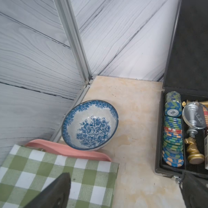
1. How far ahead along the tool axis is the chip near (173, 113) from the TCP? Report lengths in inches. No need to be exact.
7in.
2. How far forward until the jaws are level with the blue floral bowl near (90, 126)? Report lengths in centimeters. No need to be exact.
18cm.
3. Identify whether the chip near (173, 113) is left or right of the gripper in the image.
Right.
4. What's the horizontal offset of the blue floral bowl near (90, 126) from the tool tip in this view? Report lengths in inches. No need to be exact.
Left 3in.
